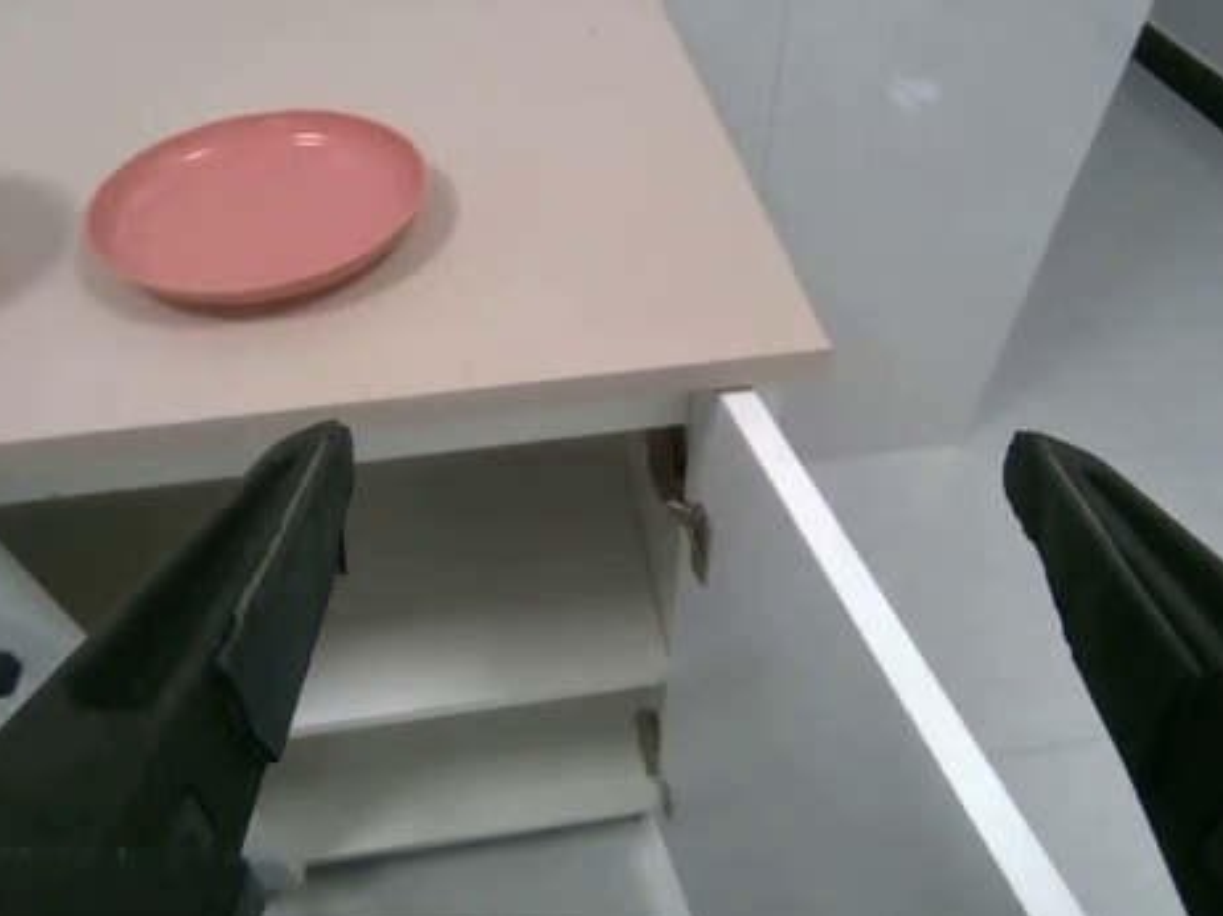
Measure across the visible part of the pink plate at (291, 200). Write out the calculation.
True span ≈ 16.7 cm
Edges: (90, 245), (425, 171)
Apparent span = √((425 - 90)² + (245 - 171)²) = 343 px
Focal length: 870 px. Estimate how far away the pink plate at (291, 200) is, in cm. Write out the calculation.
Depth = focal length · true span / apparent span = 870 · 16.7 / 343 = 42.4 cm
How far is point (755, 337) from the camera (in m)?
0.405
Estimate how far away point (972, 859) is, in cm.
28.7
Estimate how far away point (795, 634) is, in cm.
38.8
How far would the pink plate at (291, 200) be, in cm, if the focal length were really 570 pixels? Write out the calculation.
Depth = focal length · true span / apparent span = 570 · 16.7 / 343 = 27.8 cm
